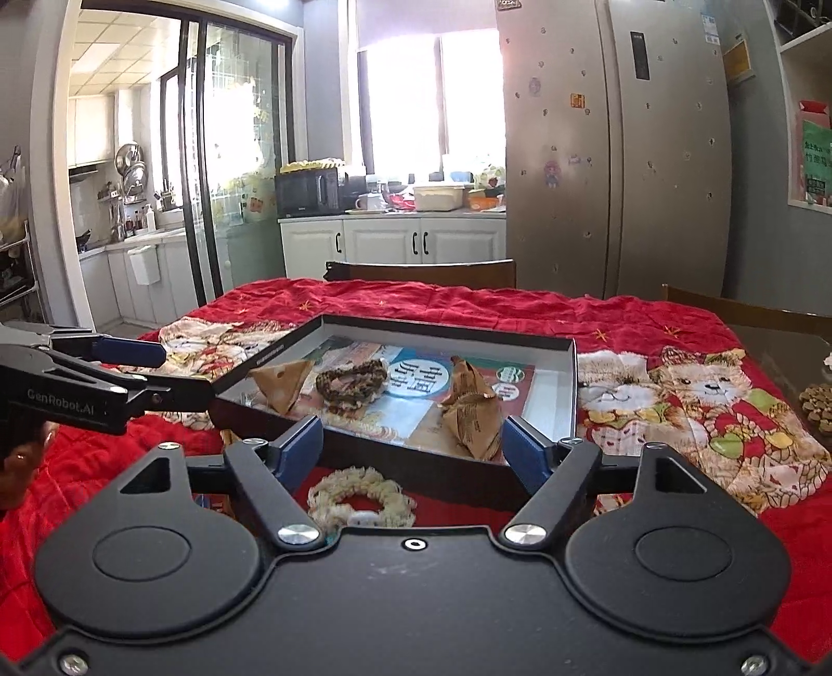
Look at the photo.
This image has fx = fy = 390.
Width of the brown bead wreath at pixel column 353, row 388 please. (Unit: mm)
65 mm
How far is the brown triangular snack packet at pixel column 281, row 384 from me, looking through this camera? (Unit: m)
0.345 m
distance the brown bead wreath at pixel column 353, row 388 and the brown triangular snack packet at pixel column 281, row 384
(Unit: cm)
6.8 cm
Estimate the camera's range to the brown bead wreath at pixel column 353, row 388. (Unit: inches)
14.1 in
